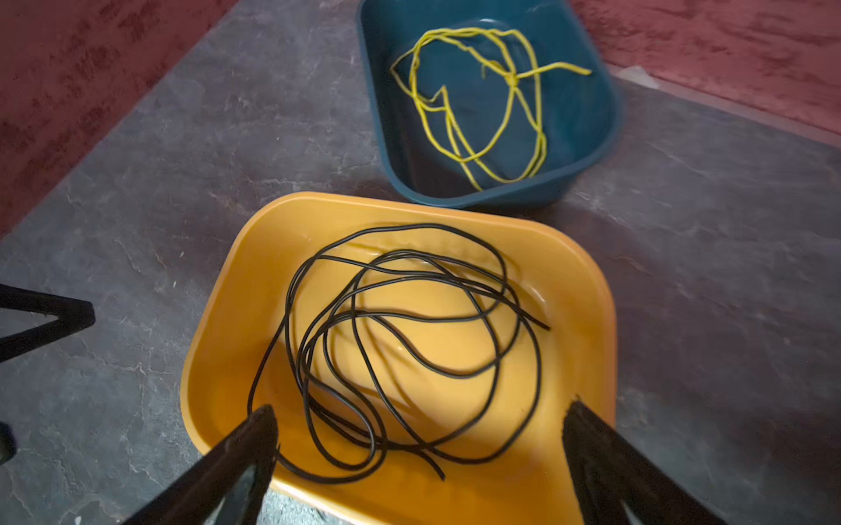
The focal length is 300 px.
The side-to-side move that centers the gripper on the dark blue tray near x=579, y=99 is 12.5 centimetres right.
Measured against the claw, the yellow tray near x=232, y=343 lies left.
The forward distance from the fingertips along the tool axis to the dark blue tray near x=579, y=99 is 18.2 centimetres.
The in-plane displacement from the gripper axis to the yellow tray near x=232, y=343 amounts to 13.3 centimetres left and 6.6 centimetres down.
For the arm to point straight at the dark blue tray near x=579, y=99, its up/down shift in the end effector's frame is 8.5 centimetres up.
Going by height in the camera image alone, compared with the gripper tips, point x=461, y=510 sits lower.
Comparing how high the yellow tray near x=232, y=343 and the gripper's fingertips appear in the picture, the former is higher.
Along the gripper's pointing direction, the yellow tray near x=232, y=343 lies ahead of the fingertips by 10.8 centimetres.
